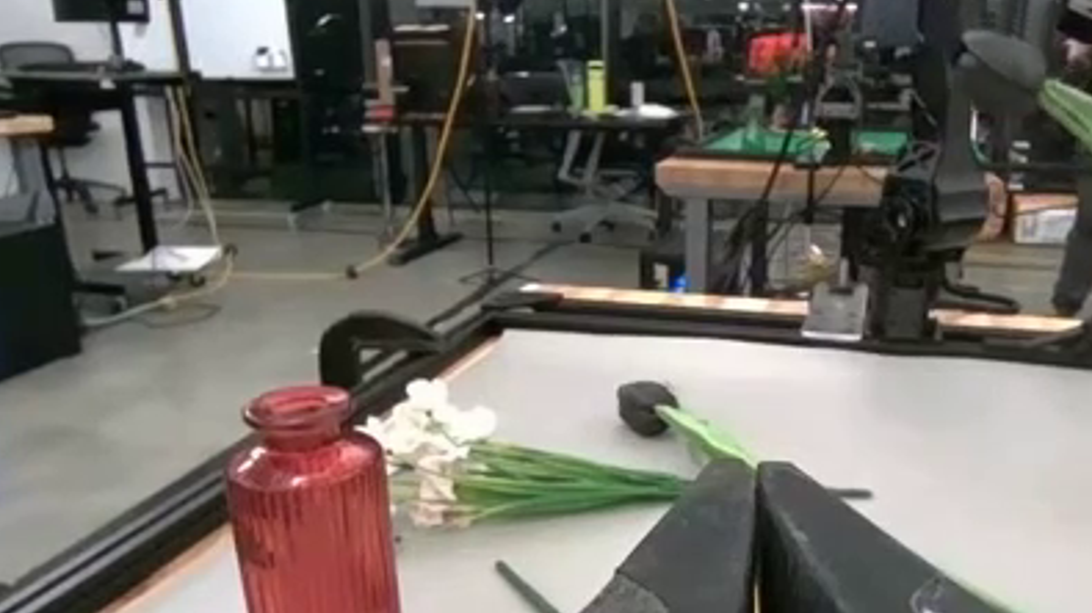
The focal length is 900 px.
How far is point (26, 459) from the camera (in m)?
2.524
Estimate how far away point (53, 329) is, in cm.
325.7
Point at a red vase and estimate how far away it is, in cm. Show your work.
Pixel: (311, 470)
Edge pixels: (238, 547), (389, 531)
Apparent size = sqrt((389 - 238)^2 + (547 - 531)^2) = 152 px
True size ≈ 4.8 cm
Distance from the camera = focal length * true size / apparent size = 900 * 4.8 / 152 = 28.4 cm
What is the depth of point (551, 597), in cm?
42.5
